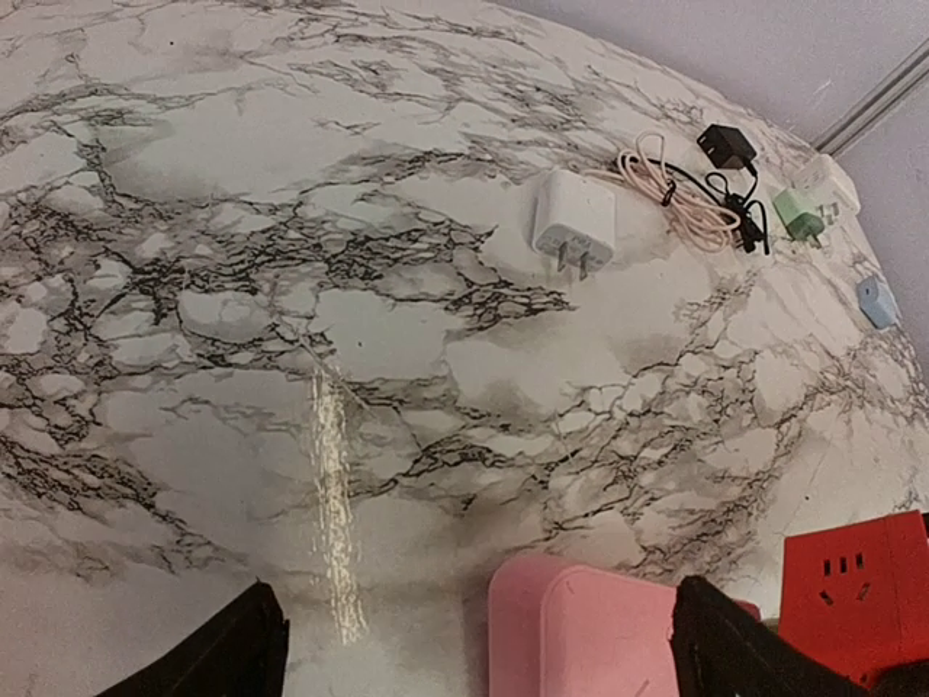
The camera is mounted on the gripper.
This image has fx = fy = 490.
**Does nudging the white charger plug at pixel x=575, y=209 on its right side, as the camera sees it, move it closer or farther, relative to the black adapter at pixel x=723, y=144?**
farther

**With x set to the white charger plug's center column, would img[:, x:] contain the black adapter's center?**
yes

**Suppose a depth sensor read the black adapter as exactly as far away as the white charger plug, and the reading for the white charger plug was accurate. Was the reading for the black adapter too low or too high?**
too low

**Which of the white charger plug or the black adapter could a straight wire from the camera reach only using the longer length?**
the black adapter

